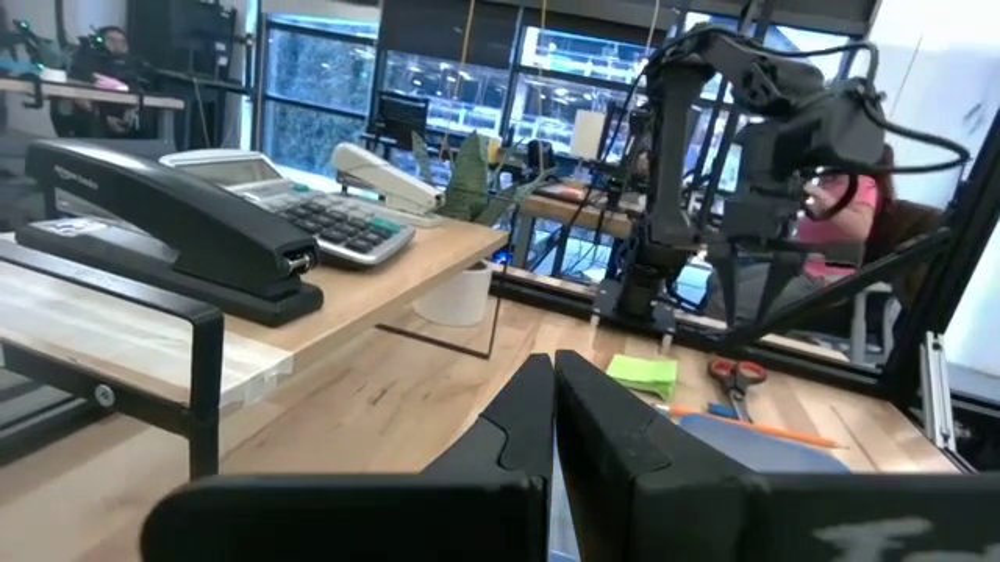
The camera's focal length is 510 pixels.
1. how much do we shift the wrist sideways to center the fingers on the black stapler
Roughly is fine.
left: 14 cm
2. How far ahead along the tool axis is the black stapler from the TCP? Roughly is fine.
about 12 cm
